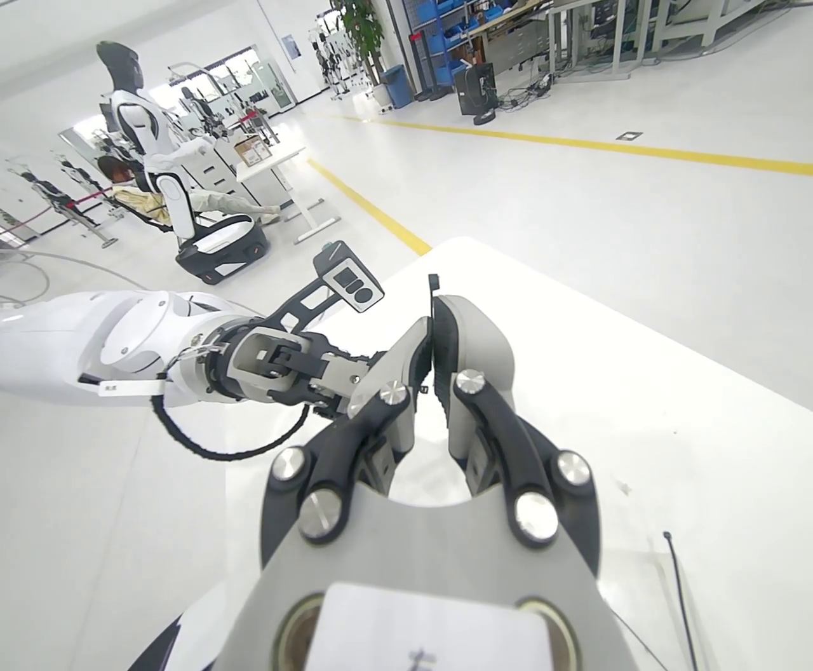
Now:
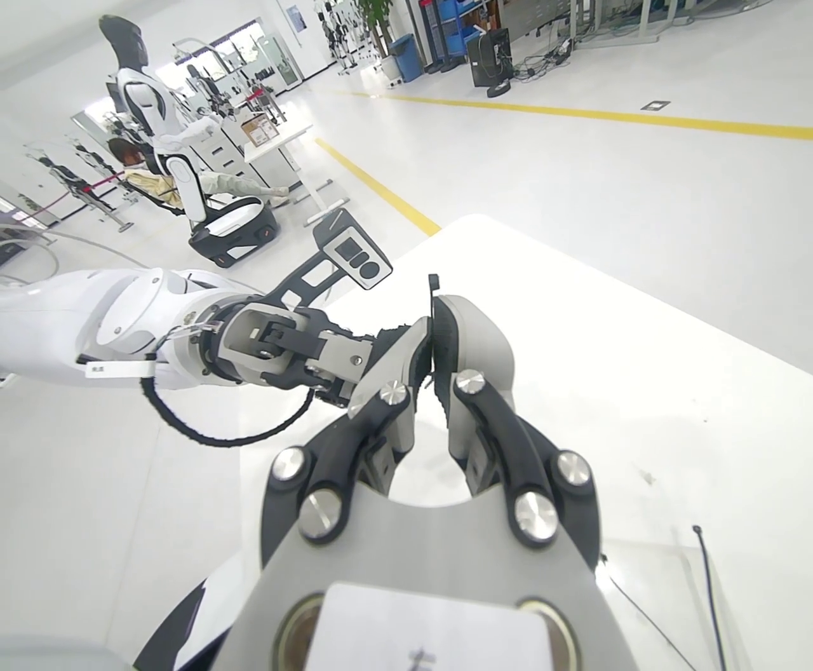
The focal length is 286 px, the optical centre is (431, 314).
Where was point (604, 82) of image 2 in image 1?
[582, 114]
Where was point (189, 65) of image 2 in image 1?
[183, 87]
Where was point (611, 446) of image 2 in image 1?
[590, 458]
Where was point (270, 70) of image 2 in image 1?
[264, 93]
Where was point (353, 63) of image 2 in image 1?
[345, 90]
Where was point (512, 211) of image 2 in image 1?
[499, 231]
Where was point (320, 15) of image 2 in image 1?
[314, 44]
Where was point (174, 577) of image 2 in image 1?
[148, 613]
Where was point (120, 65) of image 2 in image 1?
[115, 87]
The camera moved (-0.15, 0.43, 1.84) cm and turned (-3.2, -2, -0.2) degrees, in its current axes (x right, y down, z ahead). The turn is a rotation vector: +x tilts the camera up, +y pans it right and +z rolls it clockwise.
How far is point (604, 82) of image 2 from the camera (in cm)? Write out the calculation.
Match in image 1: (582, 114)
Lens distortion: small
With the camera's turn undone = (582, 114) rotated by (3.2, 2, 0.2) degrees = (603, 85)
Shift in y = 85 - 82 = 3 px, too small to triangulate
Depth ≈ 231.2 cm
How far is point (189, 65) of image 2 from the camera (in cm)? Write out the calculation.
Match in image 1: (183, 87)
Lens distortion: small
With the camera's turn undone = (183, 87) rotated by (3.2, 2, 0.2) degrees = (190, 66)
Shift in x = 190 - 189 = 1 px, too small to triangulate
Depth ≈ 432.0 cm
